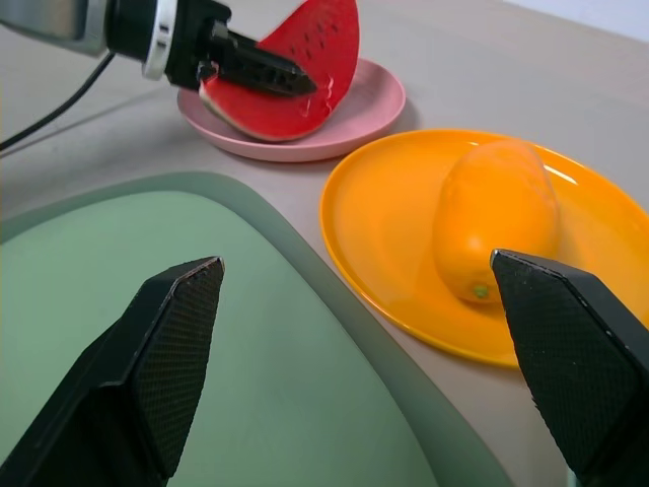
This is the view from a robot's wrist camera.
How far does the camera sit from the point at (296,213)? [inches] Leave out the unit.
10.3
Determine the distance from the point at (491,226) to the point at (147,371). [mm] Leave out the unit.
174
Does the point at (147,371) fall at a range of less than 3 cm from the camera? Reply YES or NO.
NO.
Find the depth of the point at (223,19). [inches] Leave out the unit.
10.8
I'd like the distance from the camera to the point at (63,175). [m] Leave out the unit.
0.294
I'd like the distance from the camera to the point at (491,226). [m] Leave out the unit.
0.193
